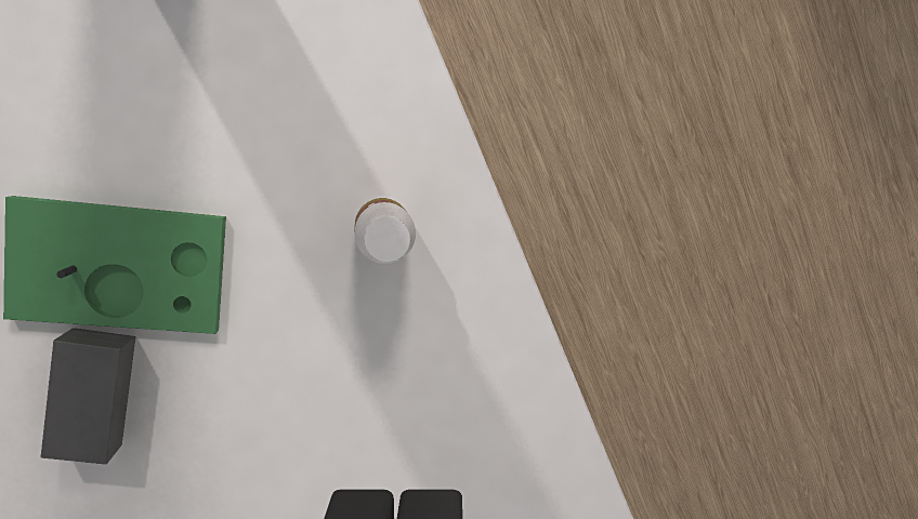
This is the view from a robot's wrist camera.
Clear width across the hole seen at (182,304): 0.013 m
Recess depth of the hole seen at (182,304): 0.009 m
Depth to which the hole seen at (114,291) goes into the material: 0.008 m
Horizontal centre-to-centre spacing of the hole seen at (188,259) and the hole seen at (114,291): 0.060 m
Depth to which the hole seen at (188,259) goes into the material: 0.006 m
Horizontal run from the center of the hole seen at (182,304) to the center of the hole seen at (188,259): 0.036 m
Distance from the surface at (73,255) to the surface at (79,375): 0.088 m
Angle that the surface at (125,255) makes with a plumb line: 90°
